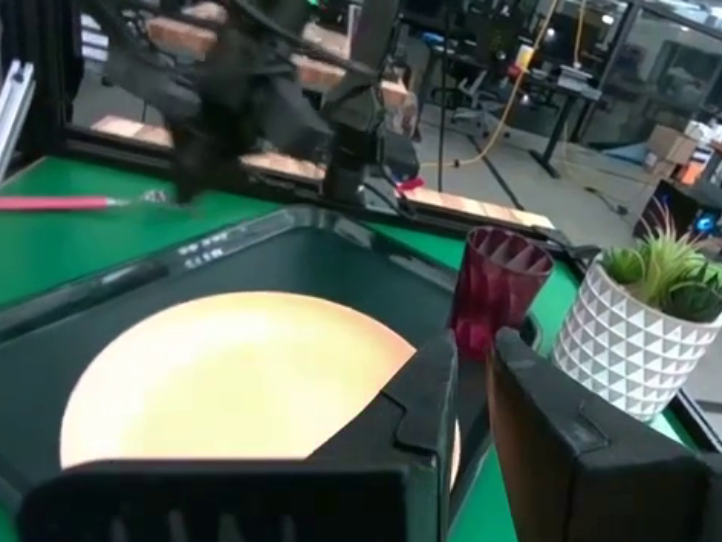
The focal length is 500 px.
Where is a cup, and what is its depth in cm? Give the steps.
Location: (500, 308)
Opposite edges: (458, 279), (525, 313)
Span in the image = √((525 − 458)² + (313 − 279)²) = 75 px
True span ≈ 7.1 cm
Distance = focal length × true span / span in the image = 500 × 7.1 / 75 = 47.3 cm
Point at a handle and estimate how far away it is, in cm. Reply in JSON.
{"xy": [0, 201], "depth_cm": 49.0}
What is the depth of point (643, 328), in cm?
43.7
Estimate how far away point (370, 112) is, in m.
0.616
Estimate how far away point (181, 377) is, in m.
0.359
